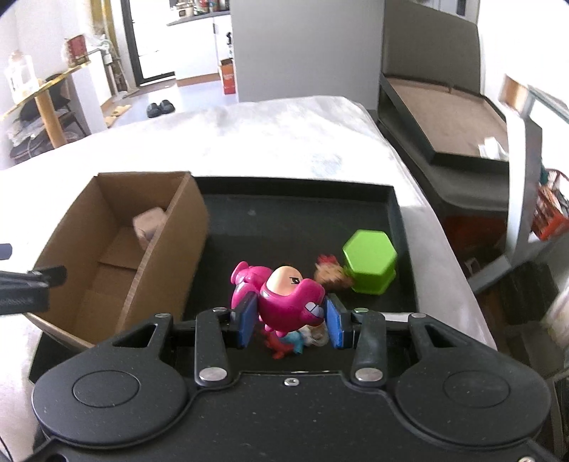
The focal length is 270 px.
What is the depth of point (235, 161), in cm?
44.4
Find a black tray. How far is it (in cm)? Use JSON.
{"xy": [302, 213], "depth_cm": 33.8}
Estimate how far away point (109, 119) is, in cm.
174.7
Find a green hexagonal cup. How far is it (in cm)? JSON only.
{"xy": [370, 263], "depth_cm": 23.4}
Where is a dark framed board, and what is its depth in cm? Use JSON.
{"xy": [445, 117], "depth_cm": 53.7}
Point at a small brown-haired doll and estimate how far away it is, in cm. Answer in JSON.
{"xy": [331, 274], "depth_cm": 25.3}
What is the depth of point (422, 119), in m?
0.515
